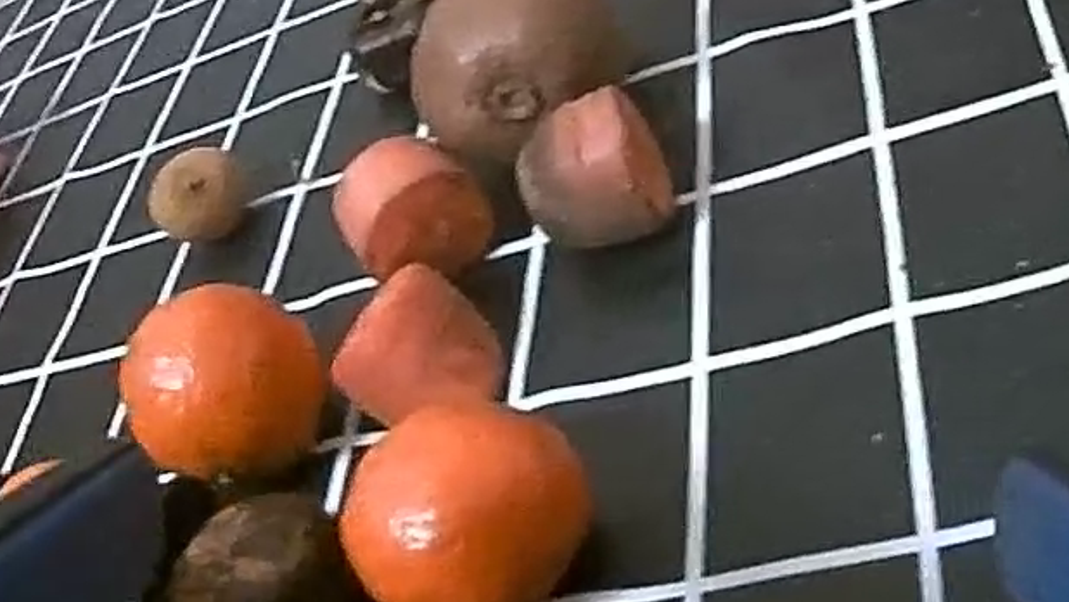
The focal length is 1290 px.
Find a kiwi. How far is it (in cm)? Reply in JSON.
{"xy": [521, 33], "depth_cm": 27.4}
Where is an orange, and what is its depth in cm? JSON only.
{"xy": [473, 509], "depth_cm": 19.1}
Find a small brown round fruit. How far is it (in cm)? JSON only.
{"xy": [194, 189], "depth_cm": 33.4}
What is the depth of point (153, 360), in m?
0.241
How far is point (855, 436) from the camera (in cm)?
20.8
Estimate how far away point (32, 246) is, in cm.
39.8
